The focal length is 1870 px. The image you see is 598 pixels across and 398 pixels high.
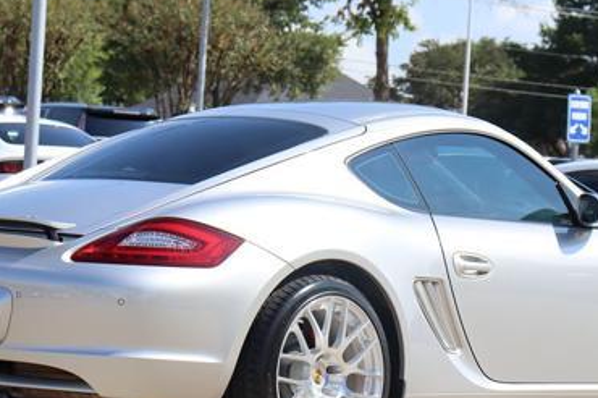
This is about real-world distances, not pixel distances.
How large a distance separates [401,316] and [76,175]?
4.58 feet

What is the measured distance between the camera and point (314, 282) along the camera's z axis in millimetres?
6601

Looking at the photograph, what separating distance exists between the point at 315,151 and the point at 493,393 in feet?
3.87

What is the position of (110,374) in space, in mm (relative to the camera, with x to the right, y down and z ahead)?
(-631, 588, 6275)

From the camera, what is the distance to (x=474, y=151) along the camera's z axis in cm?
761

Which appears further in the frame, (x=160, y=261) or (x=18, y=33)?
(x=18, y=33)

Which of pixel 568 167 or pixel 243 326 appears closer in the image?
pixel 243 326

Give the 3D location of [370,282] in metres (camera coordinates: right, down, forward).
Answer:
(0.26, 0.31, 6.87)

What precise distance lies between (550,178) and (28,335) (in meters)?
2.55

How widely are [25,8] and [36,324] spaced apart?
173ft

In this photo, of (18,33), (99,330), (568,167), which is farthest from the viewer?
(18,33)

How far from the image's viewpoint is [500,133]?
25.3ft

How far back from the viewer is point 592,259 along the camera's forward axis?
7.65 m

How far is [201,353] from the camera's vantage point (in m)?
6.33

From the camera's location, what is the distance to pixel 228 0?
58016 millimetres

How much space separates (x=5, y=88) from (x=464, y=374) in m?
51.6

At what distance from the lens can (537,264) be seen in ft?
24.3

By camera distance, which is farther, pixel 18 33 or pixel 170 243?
pixel 18 33

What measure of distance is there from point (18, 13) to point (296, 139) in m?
52.0

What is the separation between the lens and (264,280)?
6.44 m

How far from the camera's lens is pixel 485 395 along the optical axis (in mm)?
7218

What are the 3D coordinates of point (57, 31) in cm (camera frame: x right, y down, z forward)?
(-731, -506, 5693)

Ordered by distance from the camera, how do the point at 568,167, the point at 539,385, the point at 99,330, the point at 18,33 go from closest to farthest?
the point at 99,330, the point at 539,385, the point at 568,167, the point at 18,33
